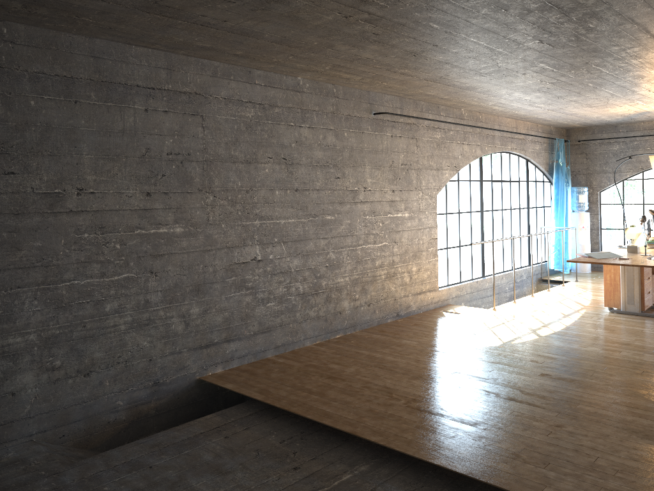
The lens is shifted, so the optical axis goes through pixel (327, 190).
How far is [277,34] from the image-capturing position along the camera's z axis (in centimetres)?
386

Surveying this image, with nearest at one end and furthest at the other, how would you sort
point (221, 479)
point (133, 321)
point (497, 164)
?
point (221, 479), point (133, 321), point (497, 164)

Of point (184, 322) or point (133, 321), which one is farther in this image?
point (184, 322)

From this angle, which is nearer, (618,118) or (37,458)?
(37,458)

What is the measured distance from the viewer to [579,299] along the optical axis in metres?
7.30

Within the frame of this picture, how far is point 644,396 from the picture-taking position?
383cm

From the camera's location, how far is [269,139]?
5.00 m

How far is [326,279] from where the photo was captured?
549cm

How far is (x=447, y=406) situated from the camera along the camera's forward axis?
3.72 m

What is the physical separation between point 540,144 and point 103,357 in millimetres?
7669

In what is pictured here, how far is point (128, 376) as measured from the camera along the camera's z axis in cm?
399

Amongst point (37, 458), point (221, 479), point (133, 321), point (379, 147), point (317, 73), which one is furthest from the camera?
point (379, 147)

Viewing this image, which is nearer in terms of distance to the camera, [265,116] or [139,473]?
[139,473]

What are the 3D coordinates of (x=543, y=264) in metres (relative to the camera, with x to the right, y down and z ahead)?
(3.58, 1.23, 9.31)

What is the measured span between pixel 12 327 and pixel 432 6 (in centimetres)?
320

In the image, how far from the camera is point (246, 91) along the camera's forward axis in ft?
15.8

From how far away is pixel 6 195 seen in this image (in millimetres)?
3444

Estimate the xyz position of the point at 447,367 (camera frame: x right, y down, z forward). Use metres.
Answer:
(0.97, 1.43, 4.56)

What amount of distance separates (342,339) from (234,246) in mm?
1575

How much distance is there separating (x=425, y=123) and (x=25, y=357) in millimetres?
4872

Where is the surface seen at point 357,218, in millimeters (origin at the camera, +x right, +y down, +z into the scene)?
(322, 294, 5863)

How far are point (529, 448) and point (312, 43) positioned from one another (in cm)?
295

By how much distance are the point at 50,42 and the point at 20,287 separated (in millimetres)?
1568
